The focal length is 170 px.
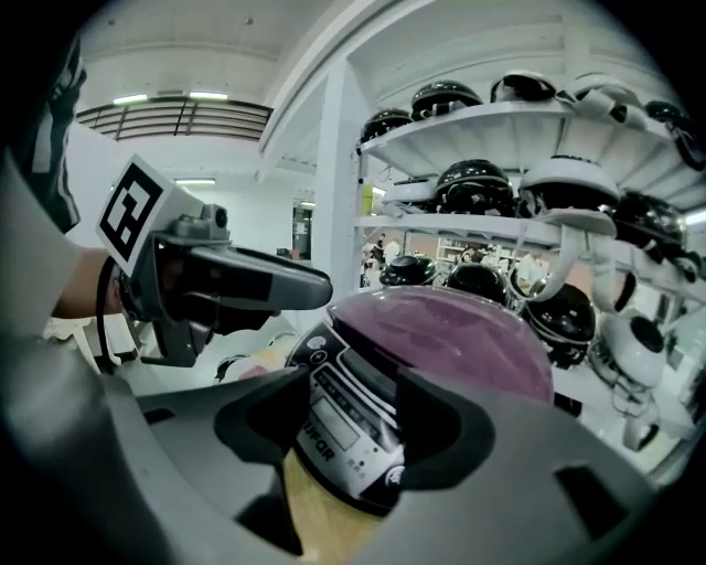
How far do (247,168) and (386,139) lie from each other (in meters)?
3.297

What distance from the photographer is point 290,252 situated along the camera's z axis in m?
3.994

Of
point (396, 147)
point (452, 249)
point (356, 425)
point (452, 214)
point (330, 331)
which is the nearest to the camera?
point (356, 425)

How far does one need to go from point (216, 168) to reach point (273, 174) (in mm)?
1196

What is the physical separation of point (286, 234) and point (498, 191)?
440.9cm

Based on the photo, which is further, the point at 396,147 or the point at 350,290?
the point at 350,290

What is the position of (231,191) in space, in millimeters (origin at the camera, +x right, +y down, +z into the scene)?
(-2824, -2125, 3016)

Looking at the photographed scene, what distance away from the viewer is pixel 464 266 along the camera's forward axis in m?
0.685

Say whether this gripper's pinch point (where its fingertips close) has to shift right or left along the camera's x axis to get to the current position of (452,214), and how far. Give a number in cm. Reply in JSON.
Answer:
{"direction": "right", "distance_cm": 34.6}

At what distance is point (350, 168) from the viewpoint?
823mm

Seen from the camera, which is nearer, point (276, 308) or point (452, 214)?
point (276, 308)

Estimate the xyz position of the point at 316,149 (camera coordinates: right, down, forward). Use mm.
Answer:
(-618, -2176, 2229)

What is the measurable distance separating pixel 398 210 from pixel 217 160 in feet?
11.918

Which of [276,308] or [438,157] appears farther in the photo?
[438,157]

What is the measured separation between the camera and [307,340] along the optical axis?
168 millimetres

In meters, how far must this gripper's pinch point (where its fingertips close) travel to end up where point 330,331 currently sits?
0.069

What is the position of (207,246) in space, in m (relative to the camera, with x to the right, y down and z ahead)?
(-0.111, -0.029, 0.101)

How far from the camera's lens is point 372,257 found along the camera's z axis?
4479 mm

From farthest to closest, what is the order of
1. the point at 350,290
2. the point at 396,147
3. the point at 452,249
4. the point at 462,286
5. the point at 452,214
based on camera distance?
the point at 452,249 → the point at 350,290 → the point at 396,147 → the point at 462,286 → the point at 452,214

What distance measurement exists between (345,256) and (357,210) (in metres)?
0.271

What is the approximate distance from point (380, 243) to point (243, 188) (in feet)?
12.085

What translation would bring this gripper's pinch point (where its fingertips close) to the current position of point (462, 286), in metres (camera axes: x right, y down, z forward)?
(0.437, -0.044, 0.486)

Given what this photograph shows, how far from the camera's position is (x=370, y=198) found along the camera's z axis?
844 millimetres

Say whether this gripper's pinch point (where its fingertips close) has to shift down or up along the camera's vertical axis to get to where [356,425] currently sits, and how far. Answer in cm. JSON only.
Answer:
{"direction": "down", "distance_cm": 3.4}

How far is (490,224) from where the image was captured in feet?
1.354

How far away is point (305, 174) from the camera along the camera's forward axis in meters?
2.933

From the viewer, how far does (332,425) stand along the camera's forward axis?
0.086 metres
